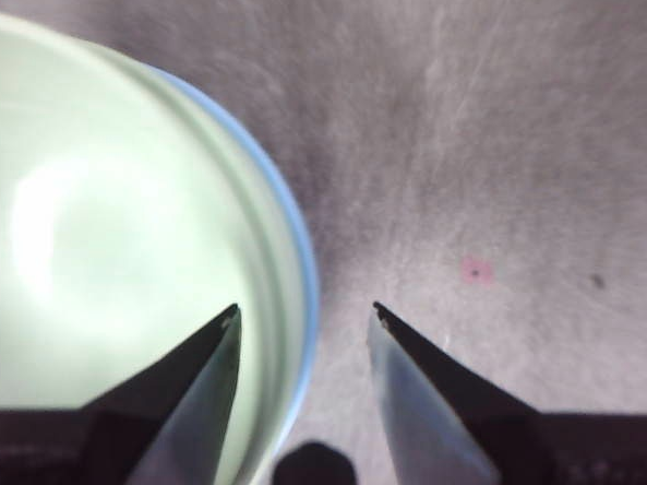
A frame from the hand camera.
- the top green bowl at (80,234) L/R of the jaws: left
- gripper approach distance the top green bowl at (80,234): 5.5 centimeters
